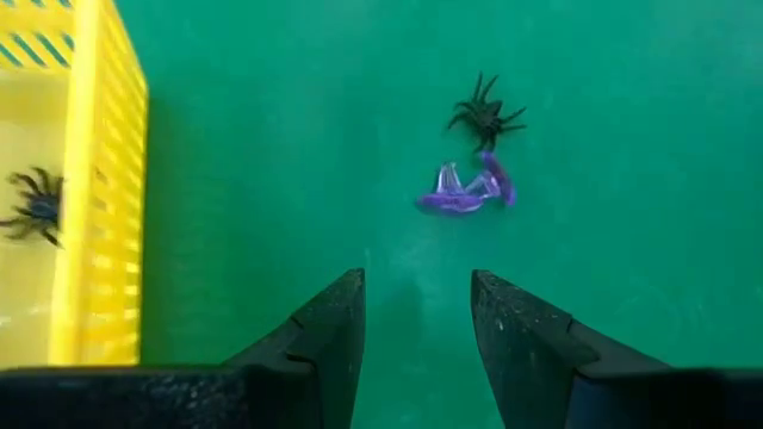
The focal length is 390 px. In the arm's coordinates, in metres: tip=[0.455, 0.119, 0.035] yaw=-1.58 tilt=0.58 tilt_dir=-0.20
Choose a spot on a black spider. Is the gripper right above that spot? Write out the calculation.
Black spider: at (481, 112)
Where the gripper would land: (401, 290)
Gap right in the picture ≈ 0.033 m
Gap up in the picture ≈ 0.073 m
Picture right, in the arm's axes = (cos(yaw), sin(yaw)) = (cos(-1.58), sin(-1.58)) = (-0.009, -1.000)
Picture up, in the arm's axes = (-sin(yaw), cos(yaw)) = (1.000, -0.009)
Move = gap right × picture right + gap up × picture up = 0.033 × (-0.009, -1.000) + 0.073 × (1.000, -0.009) = (0.073, -0.034) m
Goal = tip + move = (0.455, 0.119) + (0.073, -0.034) = (0.528, 0.085) m
Distance to move = √(0.073² + (-0.034)²) = 0.081 m
Lined up (within 0.02 m)? 0.081 ≥ 0.02, so no
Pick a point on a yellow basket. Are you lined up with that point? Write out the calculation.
Yellow basket: at (73, 107)
Where the gripper would land: (401, 290)
Gap right in the picture ≈ -0.083 m
Gap up in the picture ≈ 0.037 m
Picture right, in the arm's axes = (cos(yaw), sin(yaw)) = (cos(-1.58), sin(-1.58)) = (-0.009, -1.000)
Picture up, in the arm's axes = (-sin(yaw), cos(yaw)) = (1.000, -0.009)
Move = gap right × picture right + gap up × picture up = -0.083 × (-0.009, -1.000) + 0.037 × (1.000, -0.009) = (0.038, 0.083) m
Goal = tip + move = (0.455, 0.119) + (0.038, 0.083) = (0.493, 0.202) m
Distance to move = √(0.038² + 0.083²) = 0.091 m
Lined up (within 0.02 m)? 0.091 ≥ 0.02, so no
